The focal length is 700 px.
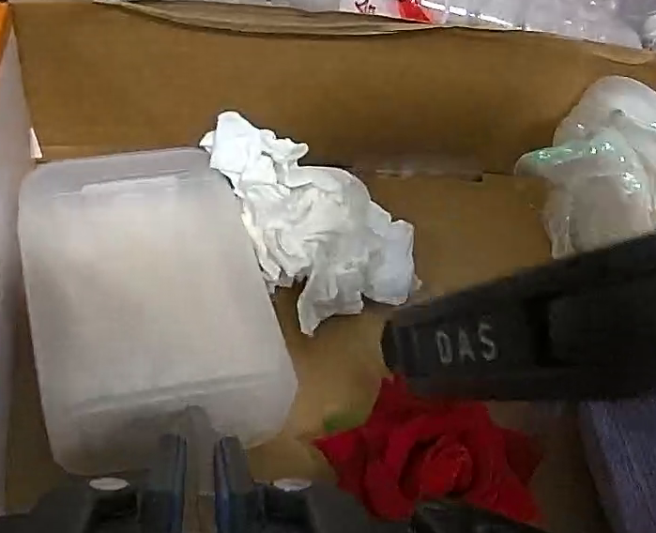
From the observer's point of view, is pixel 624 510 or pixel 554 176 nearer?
pixel 624 510

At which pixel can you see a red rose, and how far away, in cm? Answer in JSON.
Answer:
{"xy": [430, 458], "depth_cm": 16.3}

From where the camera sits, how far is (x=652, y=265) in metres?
0.086

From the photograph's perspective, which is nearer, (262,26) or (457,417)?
(457,417)

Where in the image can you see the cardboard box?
(16, 140)

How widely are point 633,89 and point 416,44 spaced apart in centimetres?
8.7

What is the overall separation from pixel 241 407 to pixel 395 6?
187 millimetres

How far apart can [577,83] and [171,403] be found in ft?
0.666

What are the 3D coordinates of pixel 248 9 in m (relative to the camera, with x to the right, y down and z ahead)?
(-0.024, -0.084, 0.219)

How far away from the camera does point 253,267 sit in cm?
18.8

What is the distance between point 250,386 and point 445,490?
0.054 meters

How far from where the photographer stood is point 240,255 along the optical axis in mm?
187

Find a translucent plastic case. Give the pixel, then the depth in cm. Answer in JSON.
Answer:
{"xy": [147, 297], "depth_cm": 17.0}

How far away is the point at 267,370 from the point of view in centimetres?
17.5

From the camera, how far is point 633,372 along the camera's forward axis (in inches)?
3.57

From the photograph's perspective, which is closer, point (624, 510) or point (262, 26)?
point (624, 510)

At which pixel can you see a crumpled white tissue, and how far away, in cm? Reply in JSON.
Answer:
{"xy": [315, 222], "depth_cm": 20.7}

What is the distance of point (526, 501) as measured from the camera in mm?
171

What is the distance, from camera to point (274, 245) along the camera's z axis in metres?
0.202

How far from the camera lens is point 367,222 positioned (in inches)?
8.72

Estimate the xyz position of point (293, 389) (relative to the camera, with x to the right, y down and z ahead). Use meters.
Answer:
(-0.009, 0.031, 0.177)
